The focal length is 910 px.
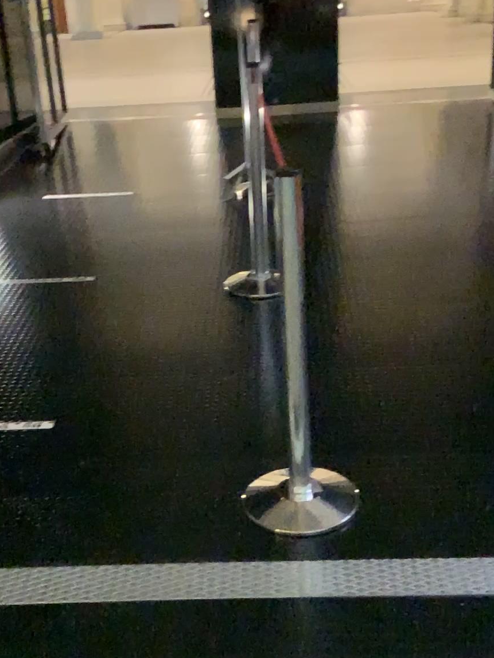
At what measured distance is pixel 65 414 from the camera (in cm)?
332

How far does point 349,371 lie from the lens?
3.49m

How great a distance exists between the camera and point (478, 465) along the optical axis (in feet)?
9.42

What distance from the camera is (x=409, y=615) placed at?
2.26 metres

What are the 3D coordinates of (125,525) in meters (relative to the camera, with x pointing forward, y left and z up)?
(2.67, 0.36, -0.58)

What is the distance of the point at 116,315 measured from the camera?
413cm

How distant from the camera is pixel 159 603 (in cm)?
236

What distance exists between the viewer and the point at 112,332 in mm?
3971

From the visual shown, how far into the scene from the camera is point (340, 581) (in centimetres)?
238

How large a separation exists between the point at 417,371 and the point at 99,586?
1.57 metres

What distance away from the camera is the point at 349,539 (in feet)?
8.38

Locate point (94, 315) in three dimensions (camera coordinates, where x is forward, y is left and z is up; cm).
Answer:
(416, 69, 6)

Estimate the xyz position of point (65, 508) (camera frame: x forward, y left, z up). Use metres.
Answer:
(2.77, 0.56, -0.55)
